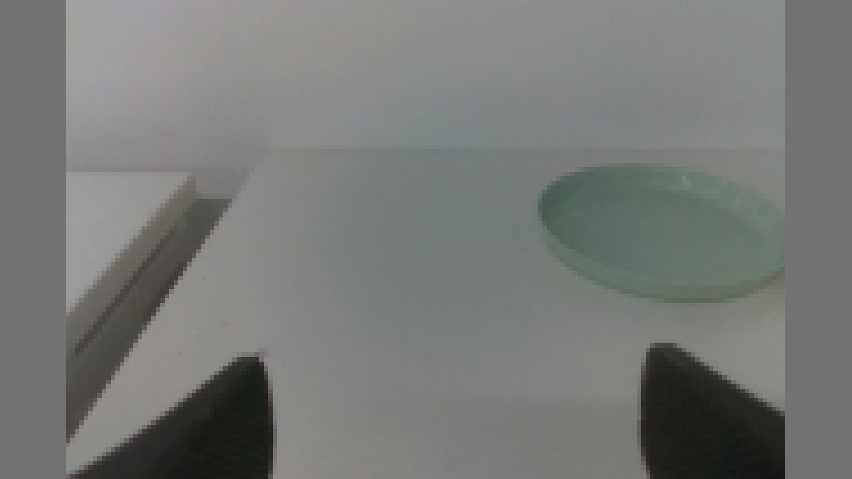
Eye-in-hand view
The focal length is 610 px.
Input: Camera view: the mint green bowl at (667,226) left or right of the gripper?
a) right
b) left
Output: a
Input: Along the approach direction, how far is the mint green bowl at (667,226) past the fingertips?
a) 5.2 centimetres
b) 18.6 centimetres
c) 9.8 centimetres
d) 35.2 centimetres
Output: d
